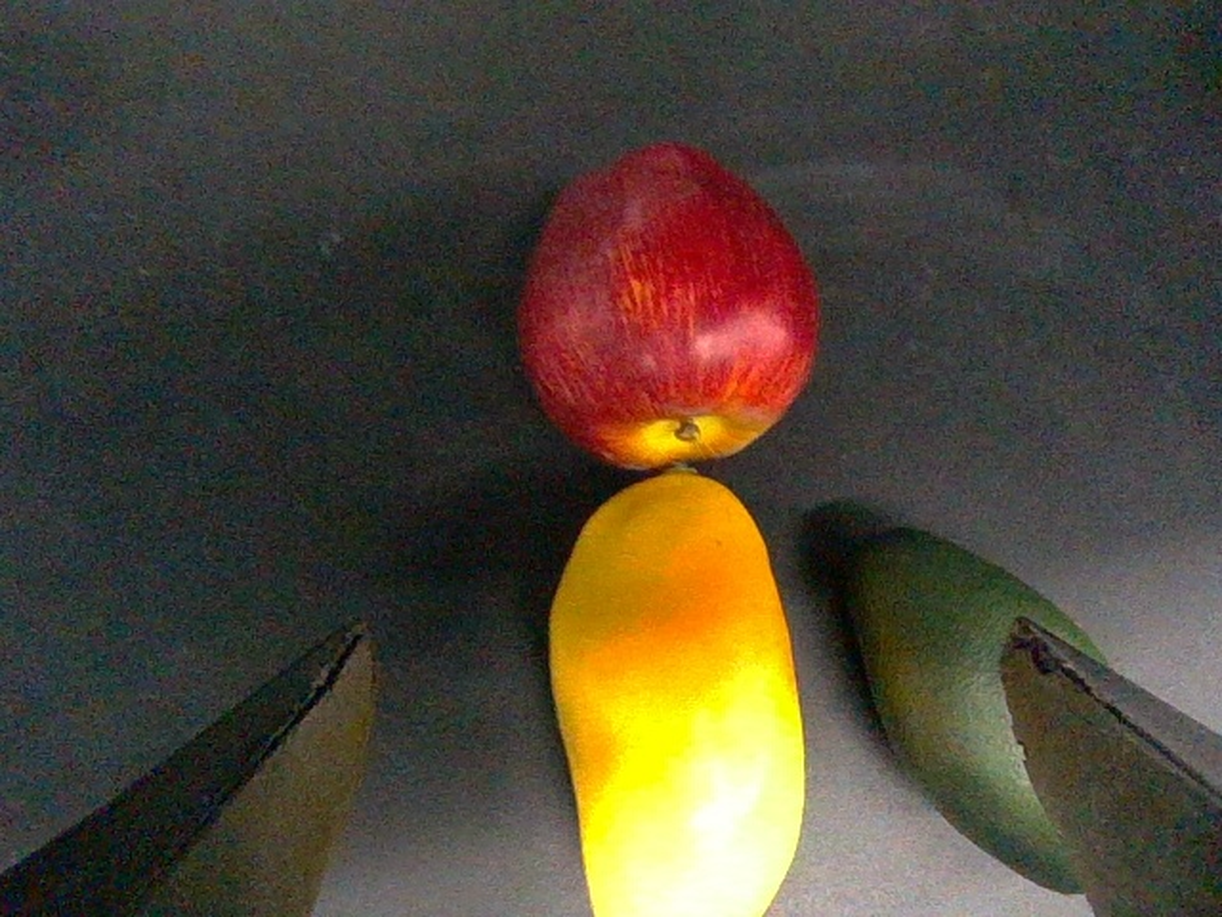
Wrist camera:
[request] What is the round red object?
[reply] It looks like a red apple.
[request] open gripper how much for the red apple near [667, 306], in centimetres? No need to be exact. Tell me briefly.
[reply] 7cm wide.
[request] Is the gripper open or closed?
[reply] It's open.
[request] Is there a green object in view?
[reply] Yes, on the right.
